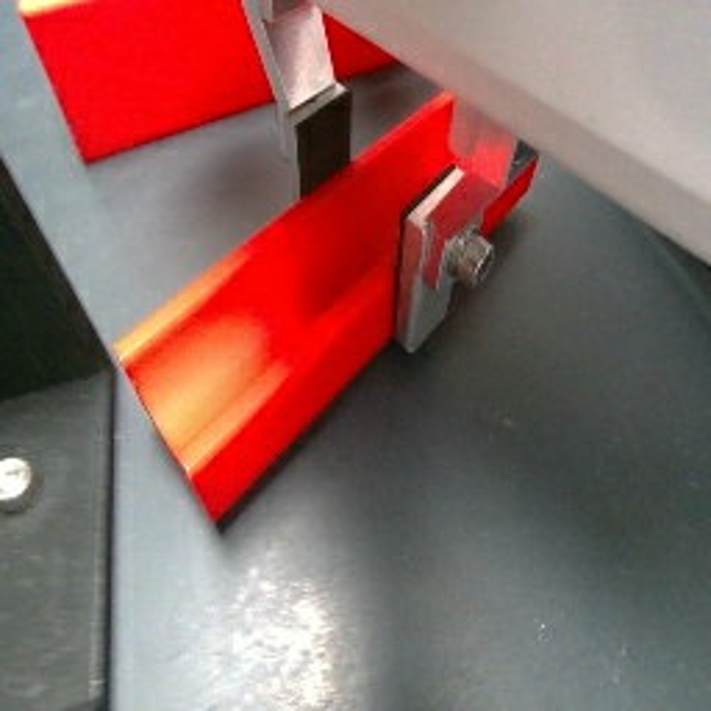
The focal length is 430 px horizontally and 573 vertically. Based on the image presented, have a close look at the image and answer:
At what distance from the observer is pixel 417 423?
0.135 m

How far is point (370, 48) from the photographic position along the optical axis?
227 millimetres

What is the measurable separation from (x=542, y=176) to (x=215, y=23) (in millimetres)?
152

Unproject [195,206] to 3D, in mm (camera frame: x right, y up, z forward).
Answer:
(-64, 47, 183)

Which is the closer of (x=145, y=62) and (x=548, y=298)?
(x=548, y=298)

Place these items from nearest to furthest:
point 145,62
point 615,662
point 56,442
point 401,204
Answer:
point 615,662 < point 56,442 < point 401,204 < point 145,62

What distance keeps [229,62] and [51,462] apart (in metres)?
0.150

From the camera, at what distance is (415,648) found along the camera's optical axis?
0.106 meters

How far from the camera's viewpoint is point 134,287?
0.533 feet

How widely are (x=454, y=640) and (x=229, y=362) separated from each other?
0.262 ft

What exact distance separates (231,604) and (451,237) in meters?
0.094

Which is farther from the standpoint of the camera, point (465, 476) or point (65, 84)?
point (65, 84)

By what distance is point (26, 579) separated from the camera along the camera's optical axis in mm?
107

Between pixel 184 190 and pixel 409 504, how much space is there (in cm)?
14.0

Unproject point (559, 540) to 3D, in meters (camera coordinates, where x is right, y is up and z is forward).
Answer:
(0.058, -0.038, 0.118)

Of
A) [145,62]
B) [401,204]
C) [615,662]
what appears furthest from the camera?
[145,62]

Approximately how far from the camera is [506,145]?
4.32 inches

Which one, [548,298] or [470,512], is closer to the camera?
[470,512]

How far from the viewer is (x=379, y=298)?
137 mm

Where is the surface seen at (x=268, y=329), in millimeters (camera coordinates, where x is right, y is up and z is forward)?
(-23, 6, 127)

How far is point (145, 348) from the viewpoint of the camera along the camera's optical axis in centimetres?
11.0

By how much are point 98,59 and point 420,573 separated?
0.192m

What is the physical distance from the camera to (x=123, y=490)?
0.411 feet
